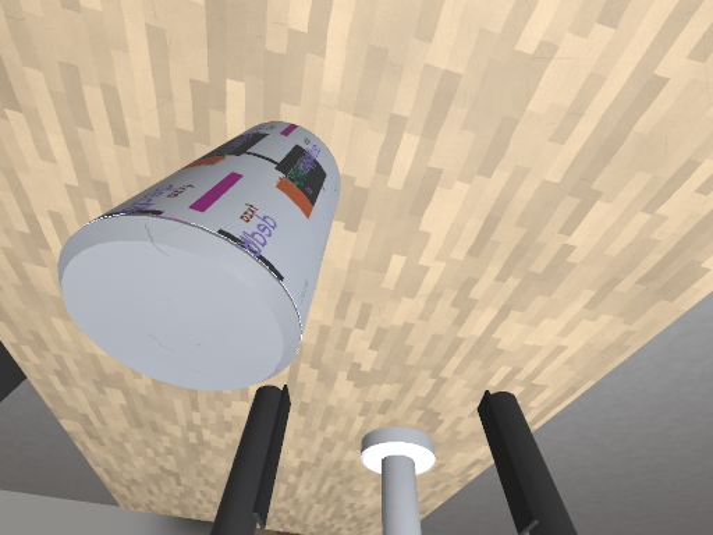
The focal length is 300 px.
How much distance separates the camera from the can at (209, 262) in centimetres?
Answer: 7 centimeters
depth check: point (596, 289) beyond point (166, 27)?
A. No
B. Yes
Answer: B
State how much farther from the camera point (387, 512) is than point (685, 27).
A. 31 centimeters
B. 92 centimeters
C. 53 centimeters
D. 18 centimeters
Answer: D
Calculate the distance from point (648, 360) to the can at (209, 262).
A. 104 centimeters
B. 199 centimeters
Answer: B
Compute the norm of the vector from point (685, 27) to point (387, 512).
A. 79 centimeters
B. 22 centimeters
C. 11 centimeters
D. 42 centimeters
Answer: D
